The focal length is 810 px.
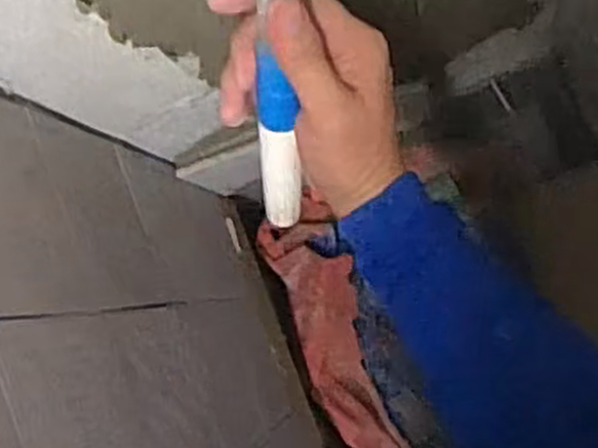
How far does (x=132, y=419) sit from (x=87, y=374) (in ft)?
0.18

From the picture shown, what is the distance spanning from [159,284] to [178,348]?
6.4cm

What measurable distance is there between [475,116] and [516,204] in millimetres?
161

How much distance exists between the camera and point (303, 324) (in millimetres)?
1220

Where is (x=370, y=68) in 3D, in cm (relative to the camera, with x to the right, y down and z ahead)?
(3.8, -7.9, 42.6)

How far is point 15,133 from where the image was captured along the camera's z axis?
1.849 feet

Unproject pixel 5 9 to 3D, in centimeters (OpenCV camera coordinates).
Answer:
(-15.8, -11.5, 47.2)

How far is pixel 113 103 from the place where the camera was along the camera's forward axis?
26.64 inches

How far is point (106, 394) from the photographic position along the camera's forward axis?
0.53m

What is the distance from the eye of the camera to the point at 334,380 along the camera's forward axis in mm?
1236

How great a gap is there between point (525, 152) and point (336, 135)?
93.7 centimetres

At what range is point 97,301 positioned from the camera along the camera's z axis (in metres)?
0.60

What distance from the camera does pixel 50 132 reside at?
616 millimetres

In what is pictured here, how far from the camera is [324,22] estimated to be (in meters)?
0.43

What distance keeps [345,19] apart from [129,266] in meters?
0.34

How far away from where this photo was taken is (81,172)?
0.65 metres

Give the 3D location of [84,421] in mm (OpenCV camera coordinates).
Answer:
(-129, 121, 492)

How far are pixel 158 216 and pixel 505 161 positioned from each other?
27.77 inches
